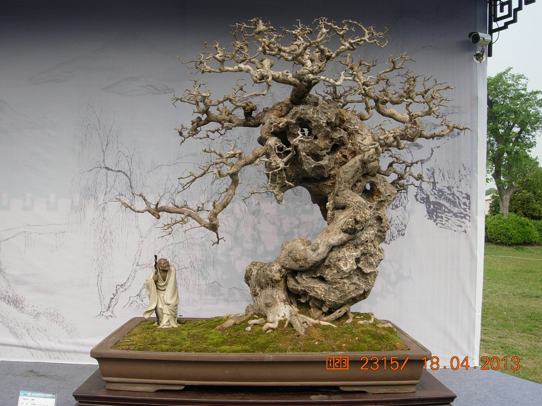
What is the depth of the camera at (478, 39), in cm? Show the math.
Edges: (468, 35), (491, 40)
Actual size ≈ 14.8 cm
Size in pixels = √((491 − 468)² + (40 − 35)²) = 24 px
Focal length ≈ 560 px
Depth = focal length × actual size / size in pixels = 560 × 14.8 / 24 = 345.3 cm
